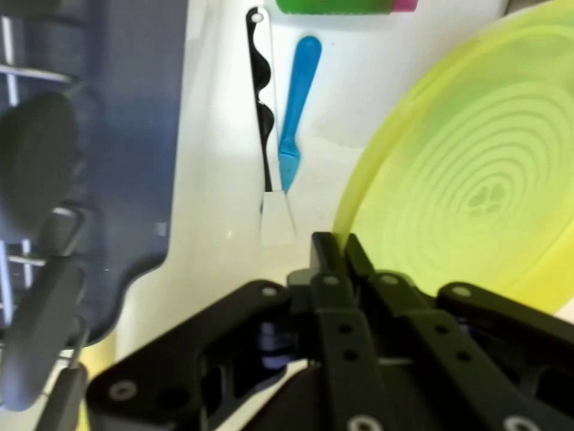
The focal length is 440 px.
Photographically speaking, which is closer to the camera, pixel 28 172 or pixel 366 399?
pixel 366 399

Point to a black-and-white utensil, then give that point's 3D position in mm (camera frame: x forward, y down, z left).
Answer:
(260, 72), at (389, -127, 24)

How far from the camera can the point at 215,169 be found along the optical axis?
42.7 centimetres

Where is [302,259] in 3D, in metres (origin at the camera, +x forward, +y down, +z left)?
(0.466, 0.047, -0.015)

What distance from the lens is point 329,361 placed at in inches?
3.43

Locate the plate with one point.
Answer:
(488, 158)

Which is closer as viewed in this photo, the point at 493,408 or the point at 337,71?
the point at 493,408

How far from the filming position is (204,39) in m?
0.378

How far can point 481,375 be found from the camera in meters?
0.085

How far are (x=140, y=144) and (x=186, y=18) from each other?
6.4 cm

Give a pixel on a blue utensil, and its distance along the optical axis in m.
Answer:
(302,81), 0.394 m

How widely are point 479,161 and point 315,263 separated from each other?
0.287ft

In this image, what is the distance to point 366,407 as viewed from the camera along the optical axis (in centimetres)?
7.3

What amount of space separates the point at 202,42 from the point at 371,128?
0.559ft

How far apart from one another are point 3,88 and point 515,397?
0.223 m

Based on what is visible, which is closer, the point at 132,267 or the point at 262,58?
the point at 132,267

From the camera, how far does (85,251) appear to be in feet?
0.775

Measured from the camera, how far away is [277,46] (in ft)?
1.261

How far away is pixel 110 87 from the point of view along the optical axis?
0.206 meters

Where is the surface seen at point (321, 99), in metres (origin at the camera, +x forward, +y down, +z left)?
(0.403, -0.106, -0.031)
